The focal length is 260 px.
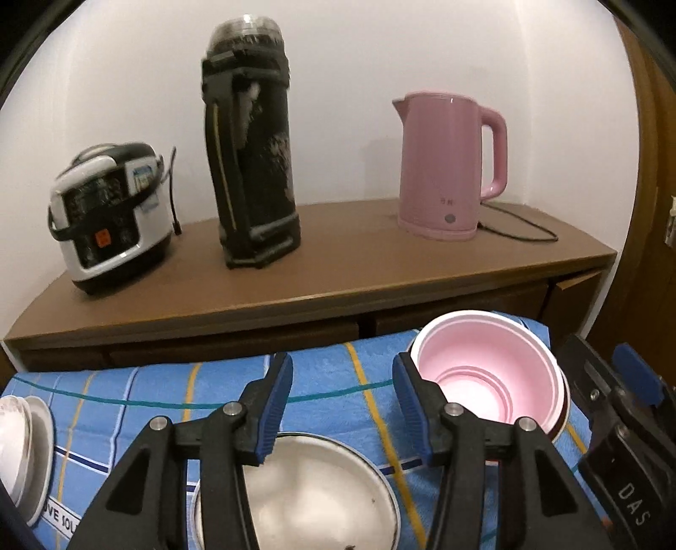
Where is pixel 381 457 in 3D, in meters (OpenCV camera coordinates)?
(0.029, 0.117, 0.156)

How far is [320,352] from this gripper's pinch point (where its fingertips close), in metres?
0.12

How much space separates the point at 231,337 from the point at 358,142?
0.51 meters

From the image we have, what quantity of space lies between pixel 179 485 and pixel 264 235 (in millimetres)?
276

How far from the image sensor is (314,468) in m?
0.13

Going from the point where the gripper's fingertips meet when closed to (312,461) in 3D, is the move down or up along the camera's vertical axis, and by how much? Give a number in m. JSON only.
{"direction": "down", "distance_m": 0.065}

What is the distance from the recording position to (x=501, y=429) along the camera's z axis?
6.4 centimetres

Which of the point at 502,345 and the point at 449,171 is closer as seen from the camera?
the point at 502,345

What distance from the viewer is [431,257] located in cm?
32.1

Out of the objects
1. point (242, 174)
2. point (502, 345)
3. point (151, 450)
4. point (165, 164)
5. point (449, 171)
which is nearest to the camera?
point (151, 450)

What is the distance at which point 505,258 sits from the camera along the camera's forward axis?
31.6 centimetres

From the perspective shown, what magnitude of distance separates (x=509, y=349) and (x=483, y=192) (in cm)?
31.4

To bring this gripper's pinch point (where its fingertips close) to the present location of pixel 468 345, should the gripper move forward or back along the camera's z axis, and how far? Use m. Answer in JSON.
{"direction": "forward", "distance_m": 0.059}

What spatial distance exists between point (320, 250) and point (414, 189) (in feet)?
0.57

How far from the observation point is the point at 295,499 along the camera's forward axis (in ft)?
0.41

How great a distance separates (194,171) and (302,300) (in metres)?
0.48

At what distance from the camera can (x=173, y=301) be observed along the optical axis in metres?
0.25

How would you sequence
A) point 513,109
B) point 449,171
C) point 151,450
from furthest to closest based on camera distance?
point 513,109
point 449,171
point 151,450

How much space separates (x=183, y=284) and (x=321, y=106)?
0.48 metres

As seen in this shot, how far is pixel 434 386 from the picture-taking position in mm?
88

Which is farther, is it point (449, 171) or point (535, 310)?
point (535, 310)

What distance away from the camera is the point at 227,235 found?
284 millimetres

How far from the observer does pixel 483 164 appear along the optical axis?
0.61 metres

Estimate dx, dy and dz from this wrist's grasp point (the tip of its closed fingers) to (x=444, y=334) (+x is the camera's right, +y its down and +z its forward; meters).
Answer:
(0.078, -0.003, 0.051)

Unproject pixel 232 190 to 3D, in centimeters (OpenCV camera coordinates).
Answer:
(-11.8, -10.9, 25.0)

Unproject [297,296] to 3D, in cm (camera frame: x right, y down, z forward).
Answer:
(-4.2, 0.5, 25.2)

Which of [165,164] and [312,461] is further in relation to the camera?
[165,164]
